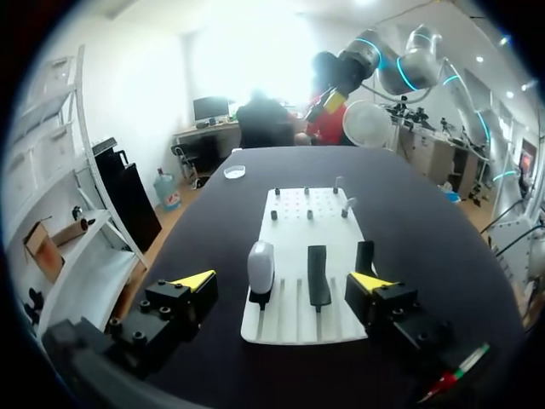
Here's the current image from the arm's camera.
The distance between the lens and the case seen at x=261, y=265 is 16.2 centimetres.
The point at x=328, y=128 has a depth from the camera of 145.8 centimetres.
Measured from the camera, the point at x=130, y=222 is 109.9 centimetres away.
